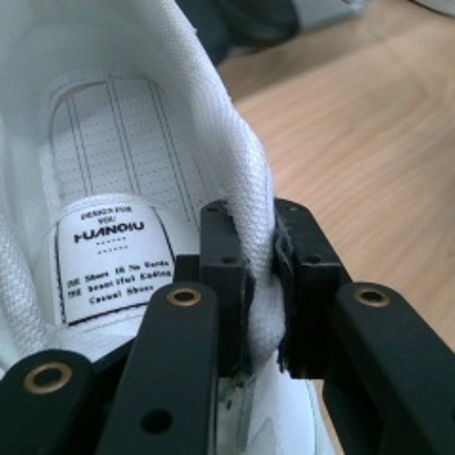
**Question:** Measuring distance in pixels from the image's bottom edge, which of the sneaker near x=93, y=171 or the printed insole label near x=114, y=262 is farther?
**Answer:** the sneaker

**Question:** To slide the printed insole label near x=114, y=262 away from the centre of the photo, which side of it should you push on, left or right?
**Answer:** right

